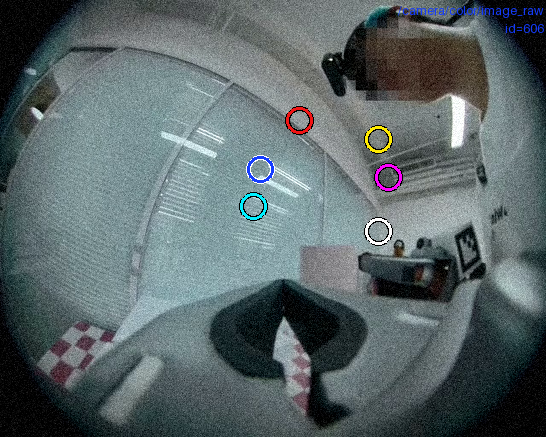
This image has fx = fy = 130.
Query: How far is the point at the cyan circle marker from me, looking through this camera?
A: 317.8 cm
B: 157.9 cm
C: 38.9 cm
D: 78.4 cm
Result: D
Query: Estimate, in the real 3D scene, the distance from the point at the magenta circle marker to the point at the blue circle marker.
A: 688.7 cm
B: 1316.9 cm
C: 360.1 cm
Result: C
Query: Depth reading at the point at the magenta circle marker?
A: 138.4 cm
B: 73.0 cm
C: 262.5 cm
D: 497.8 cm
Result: C
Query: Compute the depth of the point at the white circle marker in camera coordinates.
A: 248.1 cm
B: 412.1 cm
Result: A
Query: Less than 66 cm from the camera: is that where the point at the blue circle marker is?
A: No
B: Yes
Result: A
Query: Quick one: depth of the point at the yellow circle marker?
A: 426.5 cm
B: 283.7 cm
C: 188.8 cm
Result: C
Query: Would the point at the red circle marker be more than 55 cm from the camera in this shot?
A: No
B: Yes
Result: B
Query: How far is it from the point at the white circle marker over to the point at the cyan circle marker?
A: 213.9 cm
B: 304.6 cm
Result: B
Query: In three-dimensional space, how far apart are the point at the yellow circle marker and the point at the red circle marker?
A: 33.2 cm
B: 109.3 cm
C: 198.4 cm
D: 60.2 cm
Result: C
